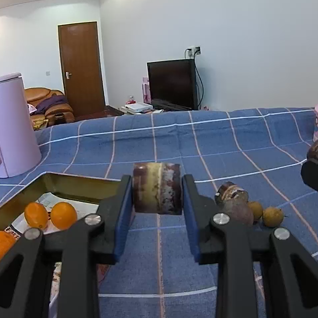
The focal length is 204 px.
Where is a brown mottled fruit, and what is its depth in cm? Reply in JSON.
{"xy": [158, 188], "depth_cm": 10.9}
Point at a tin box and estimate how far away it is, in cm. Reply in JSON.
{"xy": [6, 206], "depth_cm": 19.7}
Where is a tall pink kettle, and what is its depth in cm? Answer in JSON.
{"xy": [1, 127], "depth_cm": 32.7}
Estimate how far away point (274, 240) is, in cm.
6.0
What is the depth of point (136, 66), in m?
2.817
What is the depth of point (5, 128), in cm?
33.5
